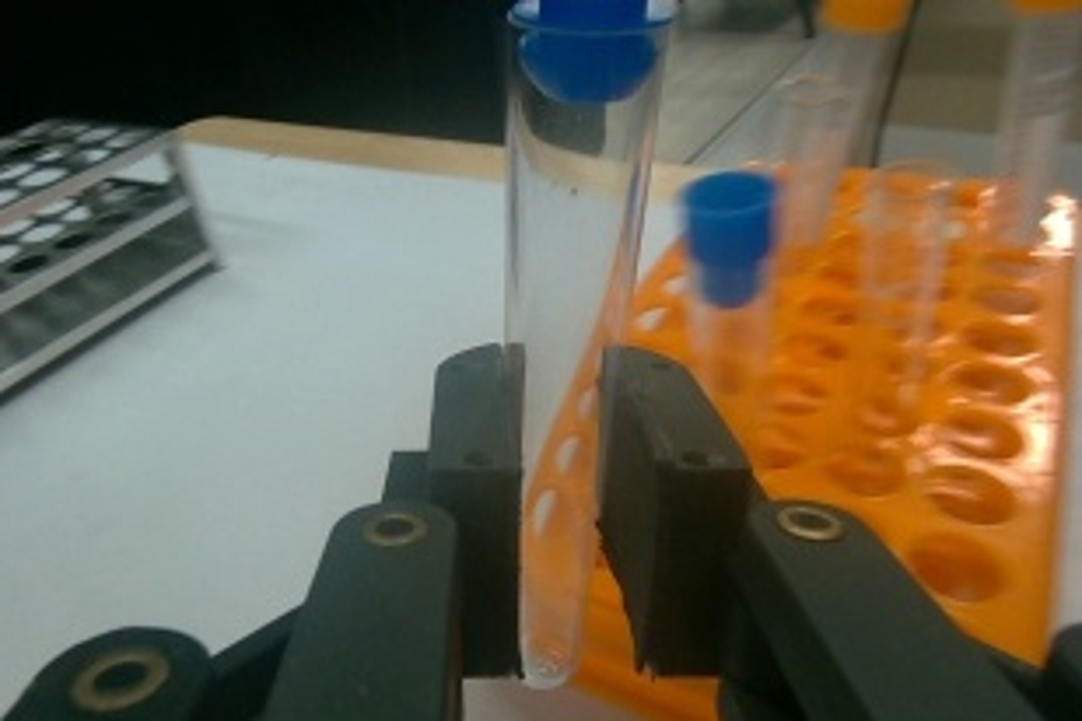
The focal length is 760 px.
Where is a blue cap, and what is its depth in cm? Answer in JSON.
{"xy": [730, 197], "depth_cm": 12.6}
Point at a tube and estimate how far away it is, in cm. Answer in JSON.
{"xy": [586, 43], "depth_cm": 6.3}
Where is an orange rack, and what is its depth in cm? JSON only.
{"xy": [950, 481], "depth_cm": 17.6}
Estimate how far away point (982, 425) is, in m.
0.190
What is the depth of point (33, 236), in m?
0.342
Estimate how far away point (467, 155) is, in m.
0.552
